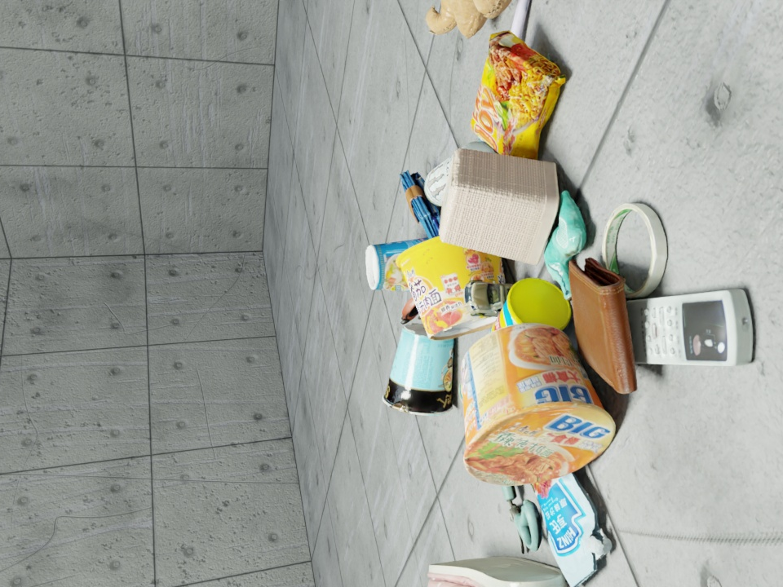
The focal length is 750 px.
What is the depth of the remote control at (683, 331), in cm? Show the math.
Edge pixels: (631, 338), (753, 325)
Actual span parallel to the image plane ~ 10.0 cm
Apparent span = sqrt((753 - 631)**2 + (338 - 325)**2) = 123 px
Distance from the camera = focal length * actual span / apparent span = 750 * 10.0 / 123 = 61.0 cm
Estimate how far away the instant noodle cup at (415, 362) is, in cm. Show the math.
Edge pixels: (419, 323), (419, 414)
Actual span parallel to the image plane ~ 13.9 cm
Apparent span = 414 - 323 = 91 px
Distance from the camera = focal length * actual span / apparent span = 750 * 13.9 / 91 = 114.6 cm
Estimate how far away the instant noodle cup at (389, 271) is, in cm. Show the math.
Edge pixels: (370, 288), (424, 239)
Actual span parallel to the image plane ~ 11.5 cm
Apparent span = sqrt((424 - 370)**2 + (288 - 239)**2) = 73 px
Distance from the camera = focal length * actual span / apparent span = 750 * 11.5 / 73 = 118.2 cm
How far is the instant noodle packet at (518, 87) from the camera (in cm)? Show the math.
Edge pixels: (523, 40), (498, 153)
Actual span parallel to the image plane ~ 12.8 cm
Apparent span = sqrt((523 - 498)**2 + (153 - 40)**2) = 116 px
Distance from the camera = focal length * actual span / apparent span = 750 * 12.8 / 116 = 82.8 cm
